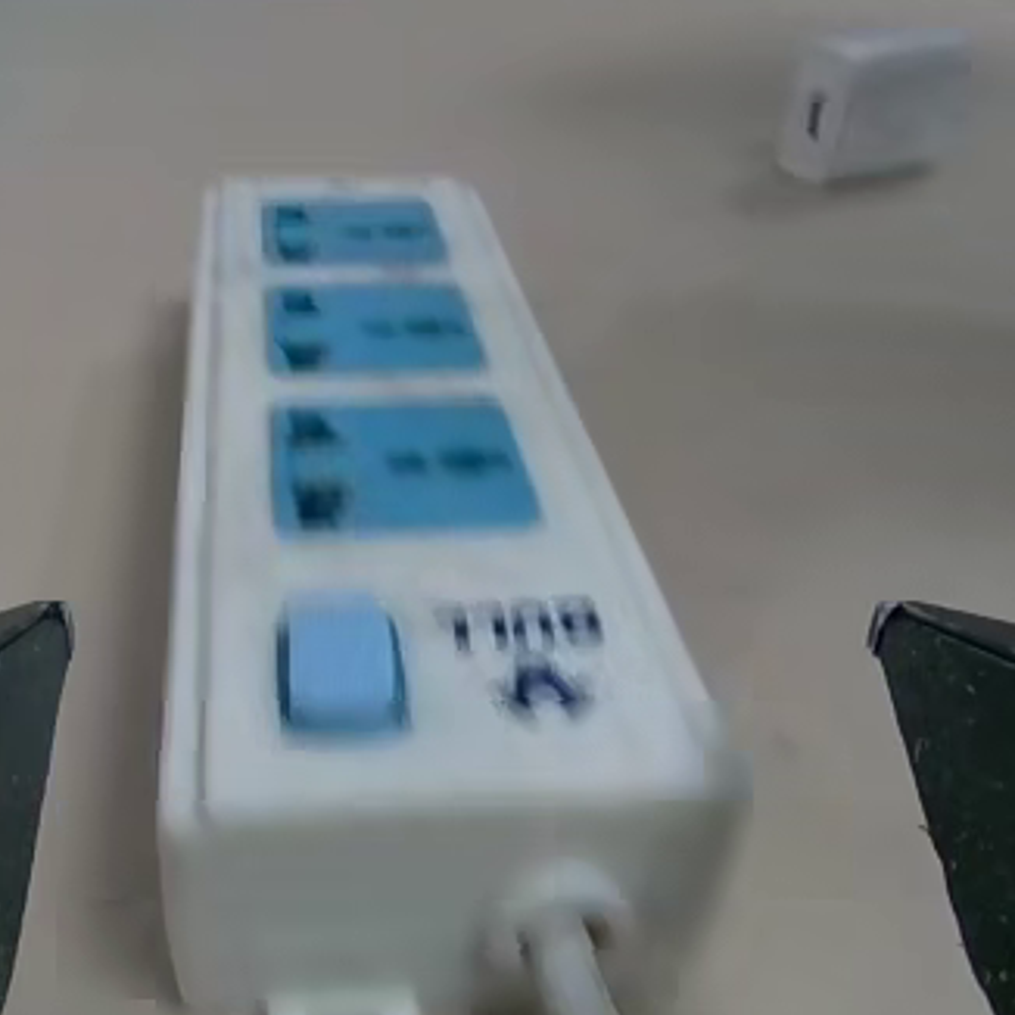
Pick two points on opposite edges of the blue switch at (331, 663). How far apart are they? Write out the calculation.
Real size ~ 1.2 cm
Edges: (278, 663), (400, 663)
Apparent size = 400 - 278 = 122 px
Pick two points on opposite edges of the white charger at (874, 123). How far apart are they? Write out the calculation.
Real size ~ 3.8 cm
Edges: (874, 32), (874, 175)
Apparent size = 175 - 32 = 143 px
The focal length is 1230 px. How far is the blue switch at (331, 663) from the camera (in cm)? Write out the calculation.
Distance from the camera = focal length * real size / apparent size = 1230 * 1.2 / 122 = 12.1 cm
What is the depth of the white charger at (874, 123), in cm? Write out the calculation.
Distance from the camera = focal length * real size / apparent size = 1230 * 3.8 / 143 = 32.7 cm
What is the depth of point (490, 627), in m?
0.132
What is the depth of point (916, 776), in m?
0.096
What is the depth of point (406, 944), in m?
0.127
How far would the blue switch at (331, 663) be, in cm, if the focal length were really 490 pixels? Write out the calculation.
Distance from the camera = focal length * real size / apparent size = 490 * 1.2 / 122 = 4.8 cm
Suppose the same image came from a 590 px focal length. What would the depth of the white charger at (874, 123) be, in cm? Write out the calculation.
Distance from the camera = focal length * real size / apparent size = 590 * 3.8 / 143 = 15.7 cm
